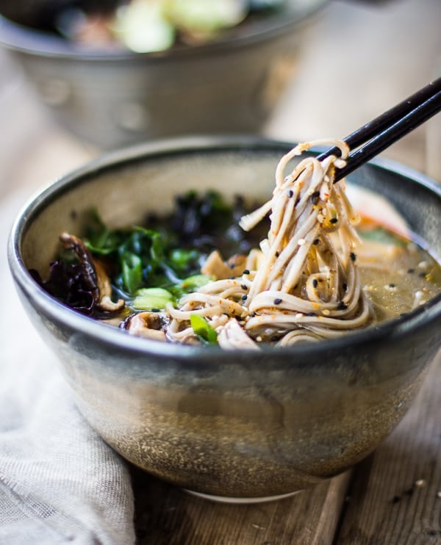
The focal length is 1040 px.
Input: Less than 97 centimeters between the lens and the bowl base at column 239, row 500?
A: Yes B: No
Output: A
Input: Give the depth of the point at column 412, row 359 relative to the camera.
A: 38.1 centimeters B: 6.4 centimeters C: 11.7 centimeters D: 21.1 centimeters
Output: A
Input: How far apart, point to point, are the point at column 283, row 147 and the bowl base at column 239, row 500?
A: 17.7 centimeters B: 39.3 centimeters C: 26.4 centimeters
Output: A
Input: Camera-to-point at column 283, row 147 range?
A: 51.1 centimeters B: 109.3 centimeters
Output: A
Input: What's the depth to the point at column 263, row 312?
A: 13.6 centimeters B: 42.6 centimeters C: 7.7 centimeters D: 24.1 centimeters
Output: B
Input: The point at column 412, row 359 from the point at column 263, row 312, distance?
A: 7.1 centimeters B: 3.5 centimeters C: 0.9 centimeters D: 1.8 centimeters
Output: A
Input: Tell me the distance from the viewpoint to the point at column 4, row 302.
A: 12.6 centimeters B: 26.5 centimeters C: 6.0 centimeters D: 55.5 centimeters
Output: D
